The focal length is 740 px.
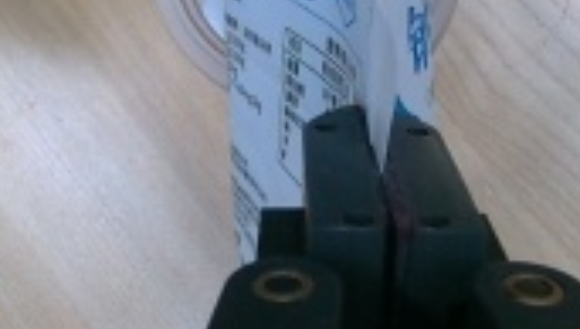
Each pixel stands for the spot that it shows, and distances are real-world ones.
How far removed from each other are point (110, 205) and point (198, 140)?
0.041 meters

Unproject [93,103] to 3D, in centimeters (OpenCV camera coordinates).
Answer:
(-7.5, -2.3, 28.3)

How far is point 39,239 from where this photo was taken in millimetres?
282

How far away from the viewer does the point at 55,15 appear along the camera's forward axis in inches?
11.29

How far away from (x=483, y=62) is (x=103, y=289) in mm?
163

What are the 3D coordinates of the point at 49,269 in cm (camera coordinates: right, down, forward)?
(-9.0, 4.0, 28.0)

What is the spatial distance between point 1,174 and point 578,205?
214mm

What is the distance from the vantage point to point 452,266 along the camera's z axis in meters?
0.080

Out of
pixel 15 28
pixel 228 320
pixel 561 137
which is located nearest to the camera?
pixel 228 320

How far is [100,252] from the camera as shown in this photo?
0.278m

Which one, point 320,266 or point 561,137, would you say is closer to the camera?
point 320,266

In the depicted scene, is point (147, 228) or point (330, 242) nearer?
point (330, 242)

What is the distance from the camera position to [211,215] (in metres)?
0.274

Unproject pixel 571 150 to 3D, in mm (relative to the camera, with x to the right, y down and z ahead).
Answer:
(100, -5, 260)

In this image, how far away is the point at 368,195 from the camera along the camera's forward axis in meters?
0.088

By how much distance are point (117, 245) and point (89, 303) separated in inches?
0.93

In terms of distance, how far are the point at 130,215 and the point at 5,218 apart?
4.9 centimetres

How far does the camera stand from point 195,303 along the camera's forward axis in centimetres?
27.3

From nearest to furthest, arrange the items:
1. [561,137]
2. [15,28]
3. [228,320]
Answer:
[228,320], [561,137], [15,28]

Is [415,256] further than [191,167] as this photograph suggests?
No

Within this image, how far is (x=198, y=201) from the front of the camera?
10.84 inches

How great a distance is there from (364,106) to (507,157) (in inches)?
5.92

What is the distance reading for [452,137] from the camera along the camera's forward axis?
26.6 cm
